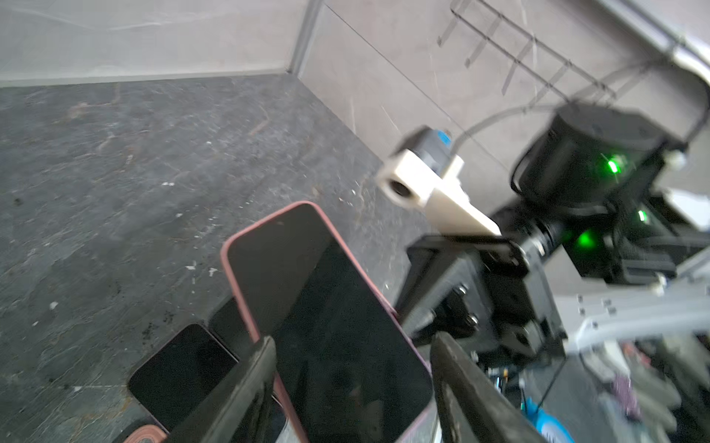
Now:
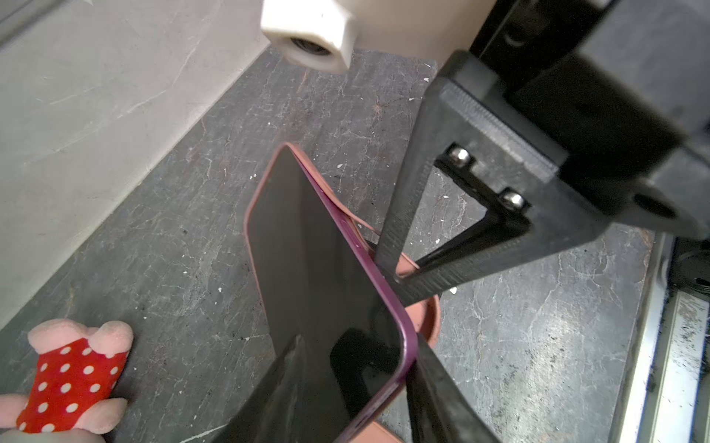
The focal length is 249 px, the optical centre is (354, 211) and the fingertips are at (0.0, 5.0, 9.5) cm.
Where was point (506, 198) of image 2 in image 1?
[470, 317]
